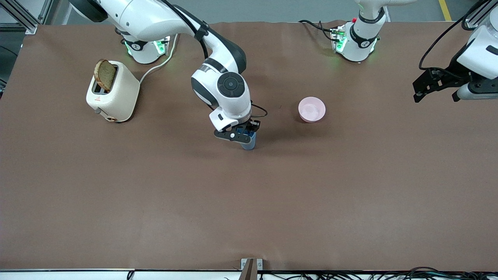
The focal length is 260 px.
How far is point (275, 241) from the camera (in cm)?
99.3
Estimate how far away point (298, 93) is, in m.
1.219
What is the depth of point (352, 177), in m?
1.074
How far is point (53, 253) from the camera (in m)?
0.994
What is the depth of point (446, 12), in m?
2.428
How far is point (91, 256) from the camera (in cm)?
98.6
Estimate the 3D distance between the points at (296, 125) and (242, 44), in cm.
51.7
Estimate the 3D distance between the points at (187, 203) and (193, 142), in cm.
26.9
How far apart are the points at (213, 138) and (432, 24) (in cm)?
130.4
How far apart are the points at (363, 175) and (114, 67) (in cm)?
114.7
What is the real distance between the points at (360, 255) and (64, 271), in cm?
111.7
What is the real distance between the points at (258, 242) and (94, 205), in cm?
68.6
